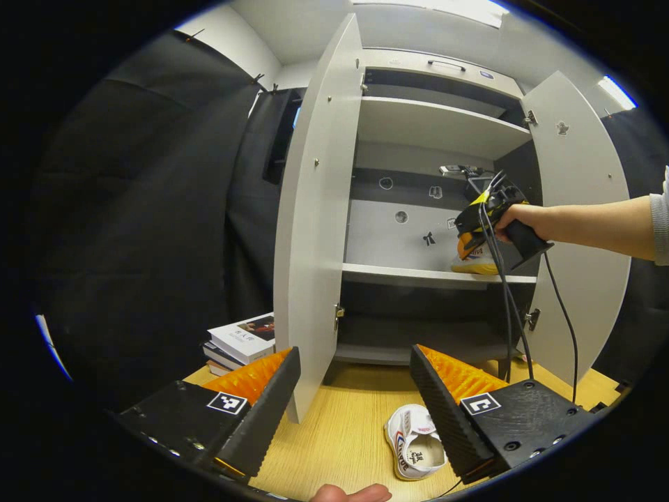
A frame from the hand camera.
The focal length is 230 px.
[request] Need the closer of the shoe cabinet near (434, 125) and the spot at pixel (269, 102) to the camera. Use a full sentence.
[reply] Of the shoe cabinet near (434, 125) and the spot at pixel (269, 102), the shallower in depth is the shoe cabinet near (434, 125).
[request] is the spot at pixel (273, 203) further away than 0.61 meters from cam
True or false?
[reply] true
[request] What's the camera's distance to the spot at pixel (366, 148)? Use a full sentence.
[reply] The spot at pixel (366, 148) appears at a camera distance of 0.678 meters.
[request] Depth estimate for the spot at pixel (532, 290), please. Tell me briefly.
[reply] The depth of the spot at pixel (532, 290) is 0.362 meters.
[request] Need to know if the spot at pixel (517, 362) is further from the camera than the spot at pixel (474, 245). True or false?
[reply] true
